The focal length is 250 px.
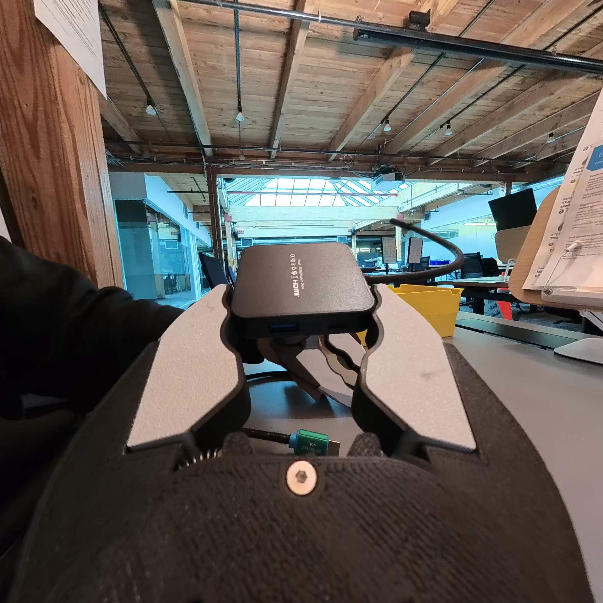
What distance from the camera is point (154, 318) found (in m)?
0.337

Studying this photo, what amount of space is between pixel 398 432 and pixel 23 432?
1.083 feet

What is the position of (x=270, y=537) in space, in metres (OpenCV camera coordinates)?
(-0.005, 0.040, 0.042)

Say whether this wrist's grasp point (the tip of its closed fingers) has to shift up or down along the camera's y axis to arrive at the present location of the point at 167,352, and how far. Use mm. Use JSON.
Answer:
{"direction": "down", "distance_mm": 25}

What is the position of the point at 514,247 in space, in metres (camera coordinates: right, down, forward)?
(1.488, -0.373, 1.765)

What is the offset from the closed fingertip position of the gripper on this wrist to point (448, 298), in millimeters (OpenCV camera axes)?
(298, 1, 369)

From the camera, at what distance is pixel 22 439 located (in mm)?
224

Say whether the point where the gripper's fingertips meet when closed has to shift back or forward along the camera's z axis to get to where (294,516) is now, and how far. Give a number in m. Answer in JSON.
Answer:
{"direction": "back", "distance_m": 0.100}

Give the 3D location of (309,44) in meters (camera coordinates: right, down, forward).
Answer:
(0.094, -2.913, 2.864)

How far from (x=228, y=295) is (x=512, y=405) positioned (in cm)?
33.0

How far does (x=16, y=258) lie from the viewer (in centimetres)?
29.0

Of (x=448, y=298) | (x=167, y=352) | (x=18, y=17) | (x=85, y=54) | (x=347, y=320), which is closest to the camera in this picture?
(x=167, y=352)

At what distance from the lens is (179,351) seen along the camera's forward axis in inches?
3.31

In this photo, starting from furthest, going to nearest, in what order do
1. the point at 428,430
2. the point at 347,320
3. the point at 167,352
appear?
1. the point at 347,320
2. the point at 167,352
3. the point at 428,430

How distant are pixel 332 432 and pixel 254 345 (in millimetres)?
155

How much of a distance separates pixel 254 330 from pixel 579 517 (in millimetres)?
228

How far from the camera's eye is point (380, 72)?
3.267 metres

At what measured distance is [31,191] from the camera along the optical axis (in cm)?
64.8

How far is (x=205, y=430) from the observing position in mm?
64

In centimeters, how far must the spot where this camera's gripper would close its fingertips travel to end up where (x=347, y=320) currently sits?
4.3

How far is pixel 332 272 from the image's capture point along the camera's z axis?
0.126 meters

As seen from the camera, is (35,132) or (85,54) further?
(85,54)

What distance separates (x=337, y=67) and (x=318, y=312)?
170.51 inches

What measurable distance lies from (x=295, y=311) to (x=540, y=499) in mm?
84

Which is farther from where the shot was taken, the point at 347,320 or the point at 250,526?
the point at 347,320

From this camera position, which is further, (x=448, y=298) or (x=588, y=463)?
(x=448, y=298)

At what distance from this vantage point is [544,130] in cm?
470.9
